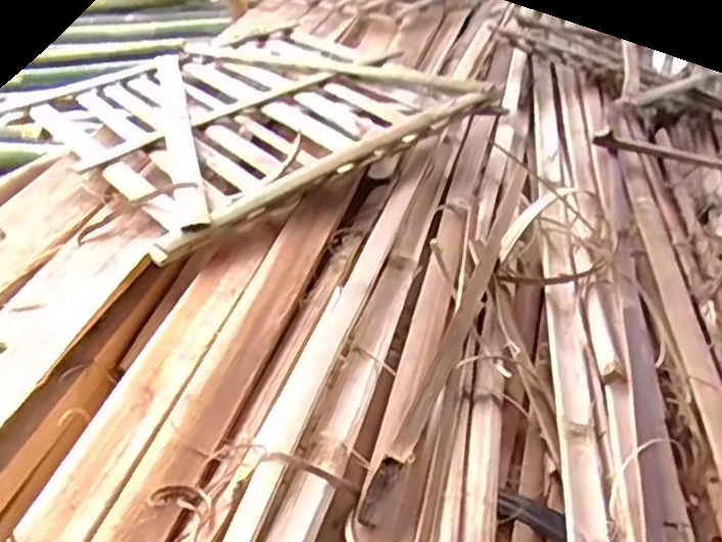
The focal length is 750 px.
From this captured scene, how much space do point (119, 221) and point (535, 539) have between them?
1.754ft

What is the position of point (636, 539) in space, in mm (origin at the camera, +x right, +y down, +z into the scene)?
(206, 201, 563)

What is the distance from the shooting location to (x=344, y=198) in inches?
34.04

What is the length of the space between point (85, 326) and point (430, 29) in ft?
2.552

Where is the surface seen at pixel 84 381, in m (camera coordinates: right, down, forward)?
(-0.250, 0.100, 0.679)

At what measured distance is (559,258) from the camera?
828 mm

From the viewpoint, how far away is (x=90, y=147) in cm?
92.5

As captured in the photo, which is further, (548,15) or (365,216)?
(548,15)

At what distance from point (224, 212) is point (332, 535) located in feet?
1.176

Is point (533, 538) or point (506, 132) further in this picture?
point (506, 132)

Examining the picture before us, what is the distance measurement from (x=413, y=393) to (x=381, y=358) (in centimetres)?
4.8

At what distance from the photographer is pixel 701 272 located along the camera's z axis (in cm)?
81.8

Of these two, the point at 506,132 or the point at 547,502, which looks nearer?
the point at 547,502

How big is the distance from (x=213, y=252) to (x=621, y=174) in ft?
1.693

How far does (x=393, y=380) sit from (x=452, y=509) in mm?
121

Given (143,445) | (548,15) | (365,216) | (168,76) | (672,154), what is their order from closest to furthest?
1. (143,445)
2. (365,216)
3. (672,154)
4. (168,76)
5. (548,15)

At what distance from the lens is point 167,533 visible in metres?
0.532

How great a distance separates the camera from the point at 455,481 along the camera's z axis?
0.594 m

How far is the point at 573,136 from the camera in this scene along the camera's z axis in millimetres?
1011

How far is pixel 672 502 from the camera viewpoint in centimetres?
59.8

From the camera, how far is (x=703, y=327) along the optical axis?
76.7 cm

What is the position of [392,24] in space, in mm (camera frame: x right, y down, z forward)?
(50, -398, 1211)

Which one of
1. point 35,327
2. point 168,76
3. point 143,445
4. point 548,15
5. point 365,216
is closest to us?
point 143,445
